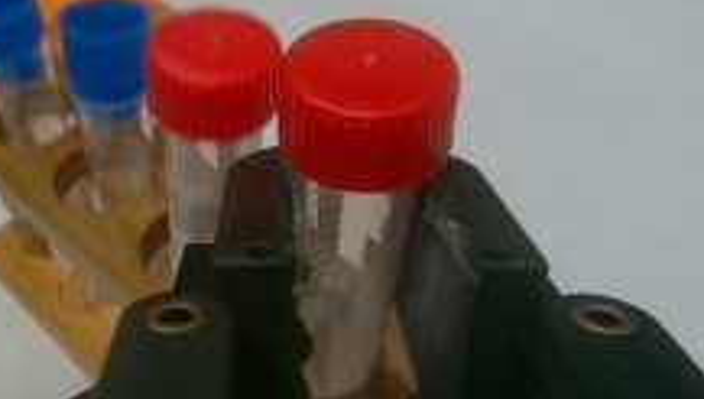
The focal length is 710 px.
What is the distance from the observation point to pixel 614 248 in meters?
0.250

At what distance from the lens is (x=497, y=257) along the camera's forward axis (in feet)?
0.239

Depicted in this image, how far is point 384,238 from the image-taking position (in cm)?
7.9

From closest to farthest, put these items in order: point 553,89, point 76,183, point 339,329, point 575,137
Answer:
point 339,329 < point 76,183 < point 575,137 < point 553,89

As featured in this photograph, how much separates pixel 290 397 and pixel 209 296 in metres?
0.020

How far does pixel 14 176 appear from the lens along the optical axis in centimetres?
14.6

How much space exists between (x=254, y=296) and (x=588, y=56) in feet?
0.941

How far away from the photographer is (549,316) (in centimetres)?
7.1

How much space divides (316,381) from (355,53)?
0.045 meters

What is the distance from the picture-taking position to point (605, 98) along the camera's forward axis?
30.5 cm

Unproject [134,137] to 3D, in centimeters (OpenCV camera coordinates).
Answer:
(-4.2, -1.2, 13.2)

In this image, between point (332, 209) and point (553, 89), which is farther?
point (553, 89)

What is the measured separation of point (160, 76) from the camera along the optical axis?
0.100 m

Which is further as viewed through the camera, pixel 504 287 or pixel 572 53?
pixel 572 53

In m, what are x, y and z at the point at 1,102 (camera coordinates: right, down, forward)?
(-0.075, -0.021, 0.143)

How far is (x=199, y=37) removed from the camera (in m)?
0.103

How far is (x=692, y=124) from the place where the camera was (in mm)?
295

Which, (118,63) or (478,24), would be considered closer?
(118,63)

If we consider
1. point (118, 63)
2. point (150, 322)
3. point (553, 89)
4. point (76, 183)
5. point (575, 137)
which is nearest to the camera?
point (150, 322)

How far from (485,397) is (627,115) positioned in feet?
0.809

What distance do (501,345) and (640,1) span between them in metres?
0.330

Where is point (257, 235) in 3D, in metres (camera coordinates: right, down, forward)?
(-0.010, 0.004, 0.076)
